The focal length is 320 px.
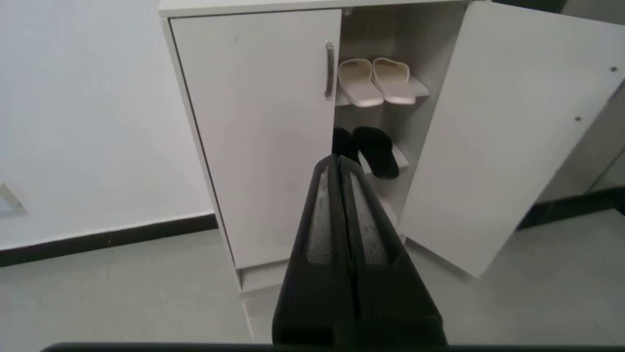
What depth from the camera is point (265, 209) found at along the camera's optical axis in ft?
2.60

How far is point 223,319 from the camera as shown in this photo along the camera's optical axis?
39.52 inches

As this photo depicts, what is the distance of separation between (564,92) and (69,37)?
3.402 feet

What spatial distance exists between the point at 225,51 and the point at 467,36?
1.534 feet

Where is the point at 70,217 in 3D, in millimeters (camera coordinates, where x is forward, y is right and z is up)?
(1038, -790, -126)

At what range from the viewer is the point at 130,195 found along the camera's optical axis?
1.04 meters

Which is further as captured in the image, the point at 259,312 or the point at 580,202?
the point at 580,202

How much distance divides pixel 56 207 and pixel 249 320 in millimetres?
710

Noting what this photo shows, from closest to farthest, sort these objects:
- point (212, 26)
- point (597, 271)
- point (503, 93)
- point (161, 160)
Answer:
point (212, 26) < point (503, 93) < point (161, 160) < point (597, 271)

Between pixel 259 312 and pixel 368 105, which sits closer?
pixel 368 105

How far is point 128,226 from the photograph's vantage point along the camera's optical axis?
1.12m

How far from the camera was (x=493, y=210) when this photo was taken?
2.567 feet

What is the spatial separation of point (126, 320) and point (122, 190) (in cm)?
40.9

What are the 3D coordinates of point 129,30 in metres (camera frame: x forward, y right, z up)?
(0.737, -0.423, 0.347)

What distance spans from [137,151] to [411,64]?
0.82 m

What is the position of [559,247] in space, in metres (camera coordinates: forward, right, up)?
(1.240, 0.984, -0.271)

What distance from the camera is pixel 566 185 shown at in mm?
1189

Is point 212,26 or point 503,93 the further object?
point 503,93

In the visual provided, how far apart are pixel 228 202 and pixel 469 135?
57.8 cm

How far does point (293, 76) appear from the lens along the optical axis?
58.0 centimetres

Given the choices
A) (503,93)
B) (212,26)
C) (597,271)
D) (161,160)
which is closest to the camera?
(212,26)

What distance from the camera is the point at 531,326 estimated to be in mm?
1026

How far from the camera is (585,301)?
3.578 feet
